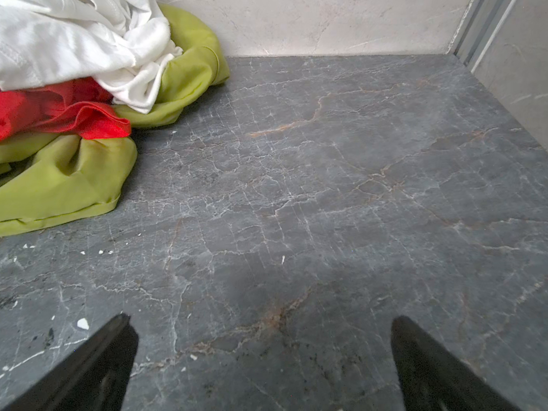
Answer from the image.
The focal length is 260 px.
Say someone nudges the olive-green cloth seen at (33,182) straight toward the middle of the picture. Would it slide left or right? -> right
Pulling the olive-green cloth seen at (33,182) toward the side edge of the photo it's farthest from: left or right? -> right
